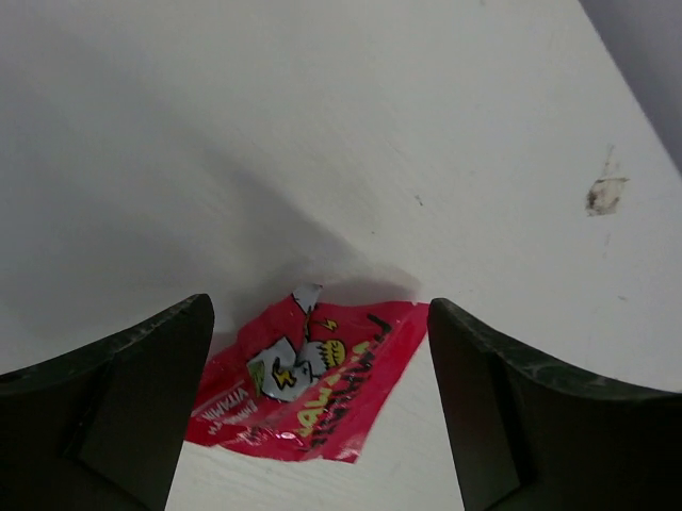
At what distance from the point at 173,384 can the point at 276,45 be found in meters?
0.123

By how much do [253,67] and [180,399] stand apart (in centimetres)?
11.7

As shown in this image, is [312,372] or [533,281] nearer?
[312,372]

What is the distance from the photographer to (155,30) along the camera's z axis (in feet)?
0.457

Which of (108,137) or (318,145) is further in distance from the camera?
(318,145)

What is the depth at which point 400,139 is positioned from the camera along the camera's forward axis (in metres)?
0.180

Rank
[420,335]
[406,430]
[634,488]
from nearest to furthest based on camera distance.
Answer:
[634,488]
[420,335]
[406,430]

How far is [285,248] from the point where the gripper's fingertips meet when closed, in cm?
3.3

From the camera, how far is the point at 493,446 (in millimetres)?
88

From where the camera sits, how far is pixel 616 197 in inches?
9.36

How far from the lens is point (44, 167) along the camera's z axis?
135 mm

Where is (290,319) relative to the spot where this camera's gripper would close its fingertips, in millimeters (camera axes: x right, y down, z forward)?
(-11, 6, 10)

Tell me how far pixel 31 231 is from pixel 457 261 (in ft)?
0.572

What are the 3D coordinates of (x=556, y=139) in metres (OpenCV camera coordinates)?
(0.115, -0.061, 0.213)

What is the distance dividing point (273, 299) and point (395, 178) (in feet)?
0.244

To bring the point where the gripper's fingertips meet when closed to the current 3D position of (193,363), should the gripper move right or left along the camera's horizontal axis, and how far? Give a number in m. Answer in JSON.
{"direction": "left", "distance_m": 0.039}

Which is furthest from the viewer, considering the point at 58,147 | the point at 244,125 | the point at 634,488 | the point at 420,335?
the point at 420,335

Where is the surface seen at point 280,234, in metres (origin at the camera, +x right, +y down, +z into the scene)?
(-0.021, -0.010, 0.168)

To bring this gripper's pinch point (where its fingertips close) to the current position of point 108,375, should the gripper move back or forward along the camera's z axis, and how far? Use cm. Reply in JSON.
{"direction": "back", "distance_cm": 6.7}

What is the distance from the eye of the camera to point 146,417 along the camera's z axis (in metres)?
0.099

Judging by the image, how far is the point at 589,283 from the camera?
0.243 meters

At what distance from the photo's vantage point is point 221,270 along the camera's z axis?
16.2 cm

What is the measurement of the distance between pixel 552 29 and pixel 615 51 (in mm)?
47

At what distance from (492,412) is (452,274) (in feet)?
0.398

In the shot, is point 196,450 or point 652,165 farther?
point 652,165

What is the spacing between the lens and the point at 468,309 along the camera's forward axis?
212 millimetres

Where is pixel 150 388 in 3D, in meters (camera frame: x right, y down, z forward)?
(-0.044, 0.031, 0.101)
